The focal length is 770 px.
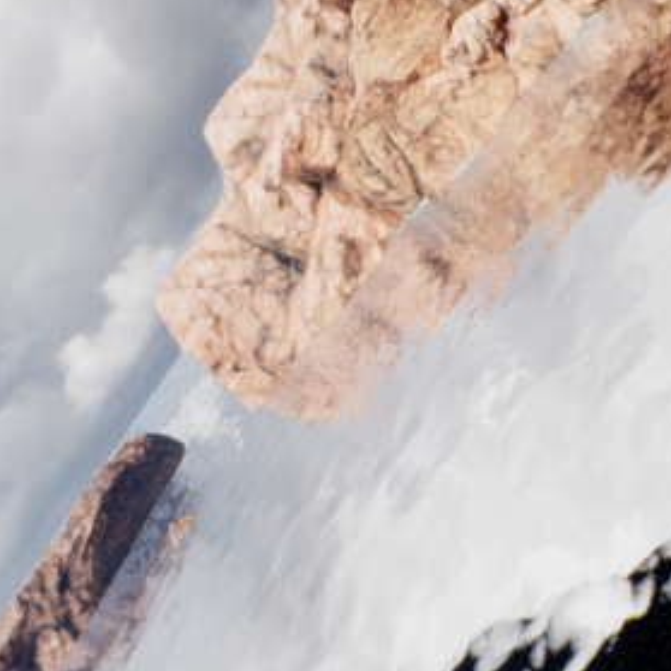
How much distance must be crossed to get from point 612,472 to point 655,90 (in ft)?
150

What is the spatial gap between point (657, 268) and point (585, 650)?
27875 mm

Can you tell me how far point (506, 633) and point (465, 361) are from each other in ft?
110

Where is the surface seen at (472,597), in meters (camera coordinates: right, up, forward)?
(8.88, -16.70, 47.80)

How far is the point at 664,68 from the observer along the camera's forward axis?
244 feet

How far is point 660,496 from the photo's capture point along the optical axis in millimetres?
38760

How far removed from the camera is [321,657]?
6088 cm

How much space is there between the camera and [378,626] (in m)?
56.0

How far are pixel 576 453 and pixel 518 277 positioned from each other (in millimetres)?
29539

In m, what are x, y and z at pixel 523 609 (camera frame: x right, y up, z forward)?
(10.85, -15.68, 42.74)

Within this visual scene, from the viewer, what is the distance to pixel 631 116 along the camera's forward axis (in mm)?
74462

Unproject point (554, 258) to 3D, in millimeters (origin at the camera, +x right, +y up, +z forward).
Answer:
(20228, 6932, 69457)

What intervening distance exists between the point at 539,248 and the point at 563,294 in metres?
11.9

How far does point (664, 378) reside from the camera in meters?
44.4

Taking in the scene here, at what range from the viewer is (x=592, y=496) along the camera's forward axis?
1716 inches

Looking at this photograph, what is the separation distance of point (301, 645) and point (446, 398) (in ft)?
83.4

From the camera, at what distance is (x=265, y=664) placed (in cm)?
6969

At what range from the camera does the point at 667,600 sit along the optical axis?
34.2 metres
